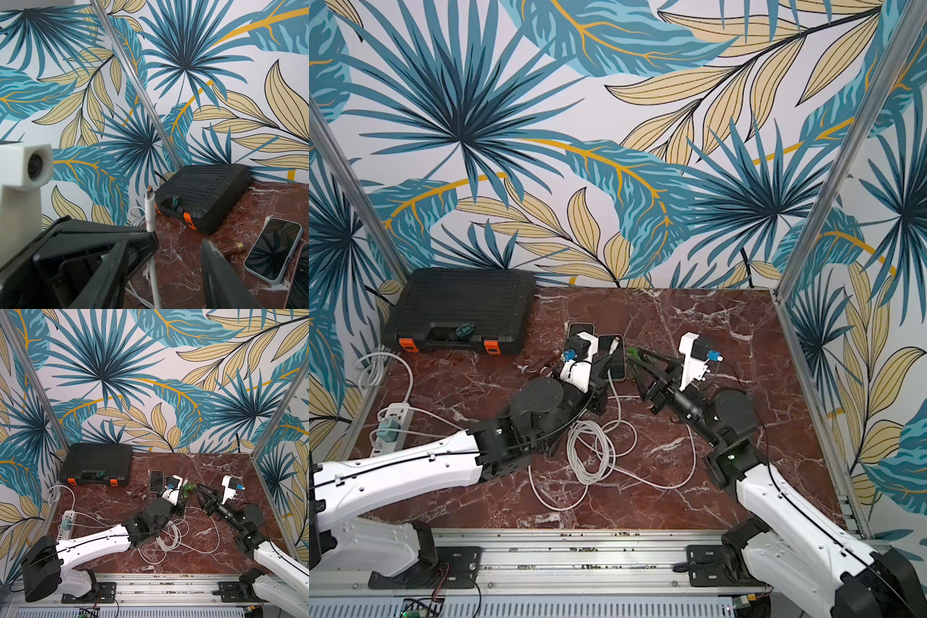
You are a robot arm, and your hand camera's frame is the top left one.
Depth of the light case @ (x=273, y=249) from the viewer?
15.2 in.

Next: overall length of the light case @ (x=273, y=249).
5.9 in.

